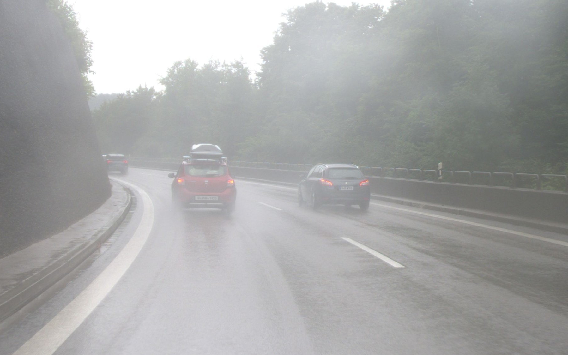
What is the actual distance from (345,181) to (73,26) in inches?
442

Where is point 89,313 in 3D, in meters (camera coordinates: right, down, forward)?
(-1.98, 1.37, 10.99)

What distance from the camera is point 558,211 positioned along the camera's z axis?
2595 centimetres

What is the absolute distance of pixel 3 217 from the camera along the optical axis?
14.5 metres

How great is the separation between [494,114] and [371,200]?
1941 centimetres

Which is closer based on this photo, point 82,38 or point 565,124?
point 82,38

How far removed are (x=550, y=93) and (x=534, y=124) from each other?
2.35 meters

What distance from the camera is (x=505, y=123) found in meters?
49.7

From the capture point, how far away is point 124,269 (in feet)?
48.4

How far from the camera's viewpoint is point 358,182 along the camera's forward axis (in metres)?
32.7

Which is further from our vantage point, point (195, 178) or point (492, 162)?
point (492, 162)

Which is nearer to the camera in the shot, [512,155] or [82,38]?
[82,38]

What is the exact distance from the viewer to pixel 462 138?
49.8m

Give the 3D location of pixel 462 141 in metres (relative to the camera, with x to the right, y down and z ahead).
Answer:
(8.21, -1.64, 49.80)

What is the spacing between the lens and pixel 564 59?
48915 mm

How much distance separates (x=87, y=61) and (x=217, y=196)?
22.5 metres

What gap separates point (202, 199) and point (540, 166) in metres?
22.4

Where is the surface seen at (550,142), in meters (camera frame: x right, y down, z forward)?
(13.06, -1.71, 53.03)

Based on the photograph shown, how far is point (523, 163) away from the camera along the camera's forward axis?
152 feet

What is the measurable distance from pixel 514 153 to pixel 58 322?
4591 cm

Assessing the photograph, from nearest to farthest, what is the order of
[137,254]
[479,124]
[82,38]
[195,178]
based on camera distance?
[137,254] → [195,178] → [82,38] → [479,124]

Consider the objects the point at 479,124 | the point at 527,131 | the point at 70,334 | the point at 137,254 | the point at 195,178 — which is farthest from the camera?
the point at 527,131

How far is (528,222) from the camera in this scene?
26.3 m
